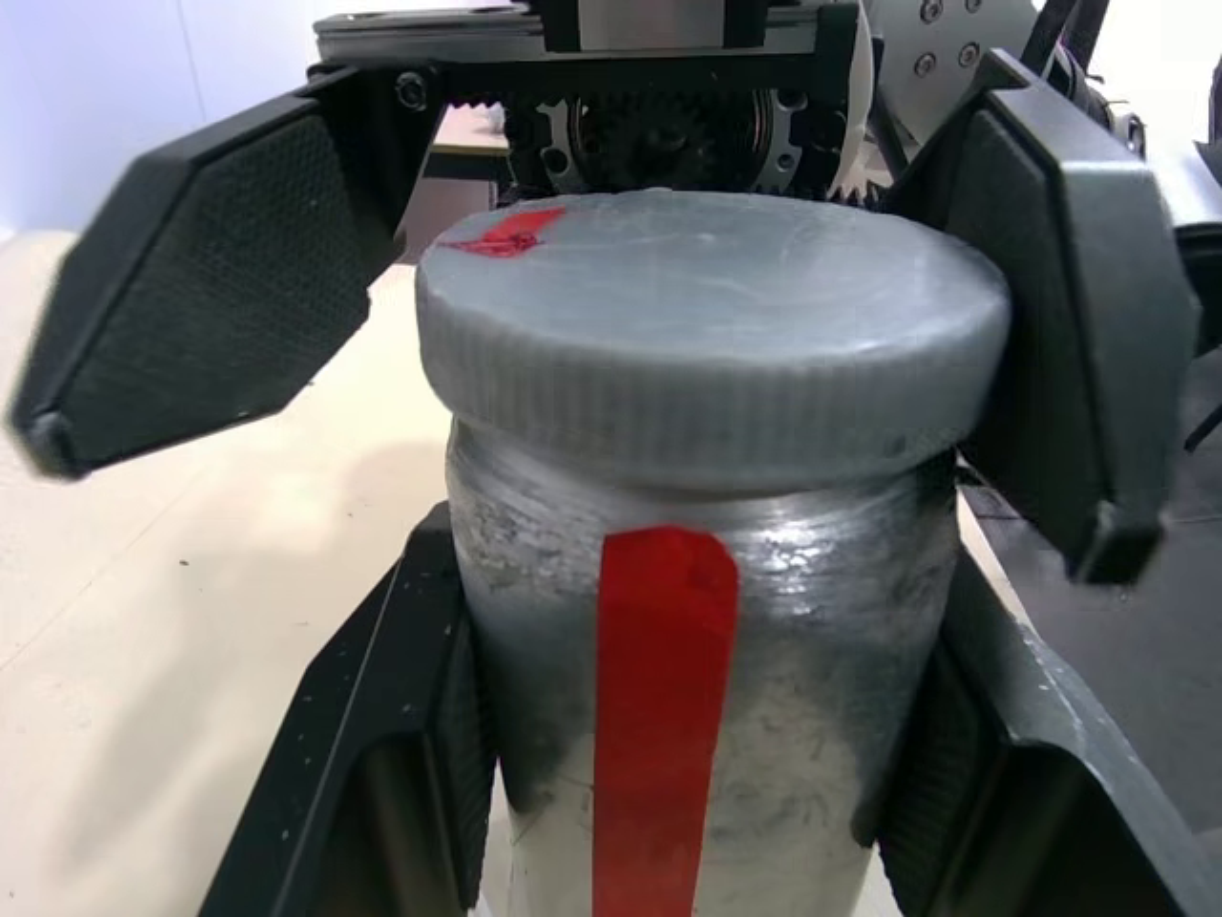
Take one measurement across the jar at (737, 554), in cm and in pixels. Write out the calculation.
Real size: about 4.2 cm
Opposite edges: (459, 554), (955, 554)
Size in pixels = 955 - 459 = 496 px
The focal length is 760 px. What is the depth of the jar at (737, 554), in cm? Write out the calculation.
Distance from the camera = focal length * real size / size in pixels = 760 * 4.2 / 496 = 6.4 cm
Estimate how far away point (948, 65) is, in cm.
19.1
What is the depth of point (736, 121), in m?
0.11
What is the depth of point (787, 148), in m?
0.12
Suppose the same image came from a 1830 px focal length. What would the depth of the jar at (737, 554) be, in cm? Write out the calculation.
Distance from the camera = focal length * real size / size in pixels = 1830 * 4.2 / 496 = 15.5 cm
